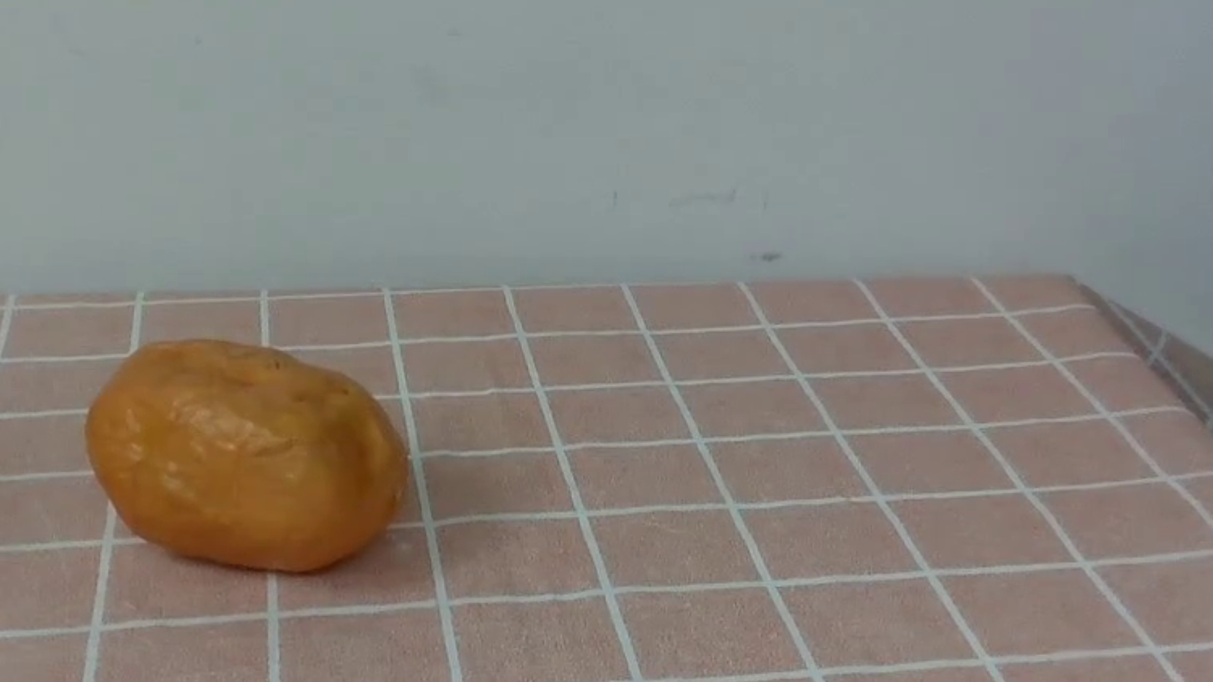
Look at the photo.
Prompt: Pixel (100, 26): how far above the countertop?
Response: 4.0in

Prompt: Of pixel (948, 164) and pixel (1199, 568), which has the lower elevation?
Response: pixel (1199, 568)

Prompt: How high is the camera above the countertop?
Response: 10.3in

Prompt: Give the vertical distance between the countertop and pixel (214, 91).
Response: 3.0in

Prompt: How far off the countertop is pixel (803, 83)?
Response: 3.0in

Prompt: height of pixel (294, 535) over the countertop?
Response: 1.0in

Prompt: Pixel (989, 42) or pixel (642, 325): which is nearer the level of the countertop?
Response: pixel (642, 325)

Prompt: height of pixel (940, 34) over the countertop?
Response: 3.8in

